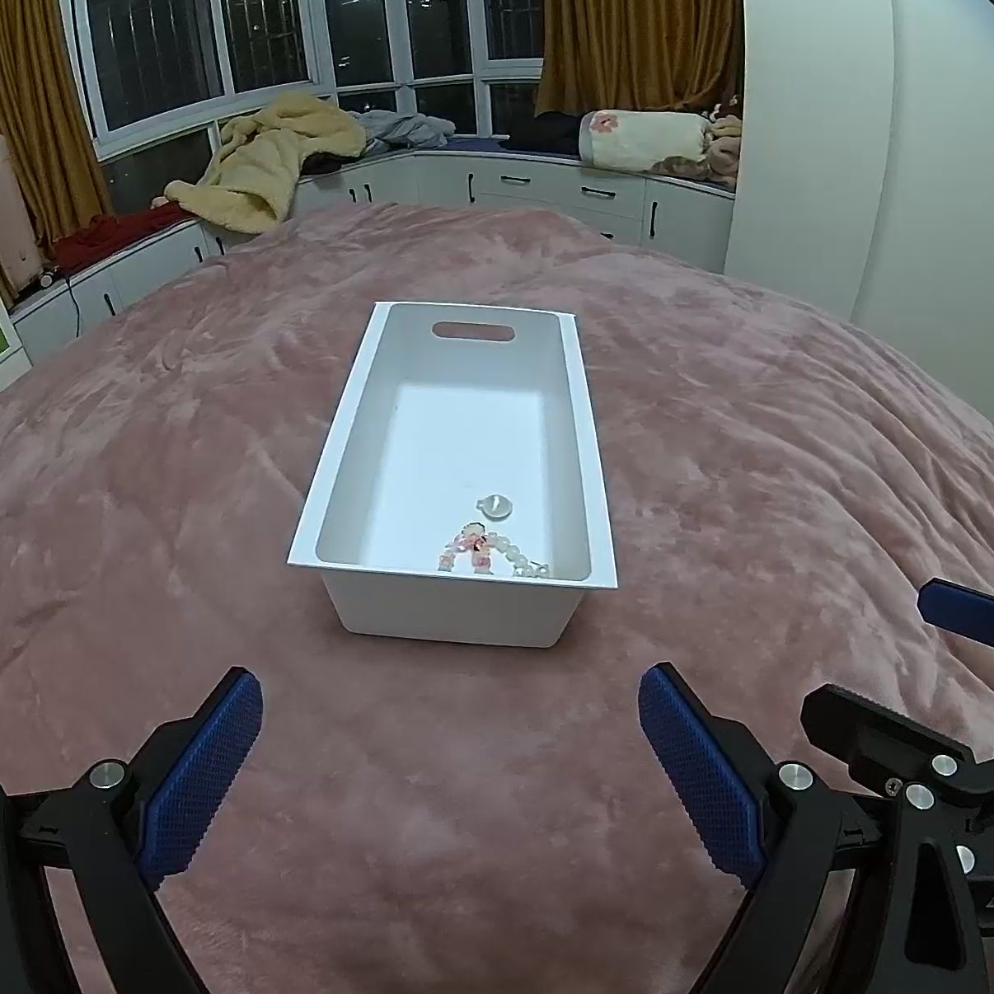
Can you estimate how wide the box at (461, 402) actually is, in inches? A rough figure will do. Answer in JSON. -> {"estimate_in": 7}
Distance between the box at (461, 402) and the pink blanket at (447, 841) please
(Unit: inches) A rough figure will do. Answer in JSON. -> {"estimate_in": 16}
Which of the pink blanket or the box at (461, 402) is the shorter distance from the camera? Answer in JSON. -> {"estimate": "pink blanket"}
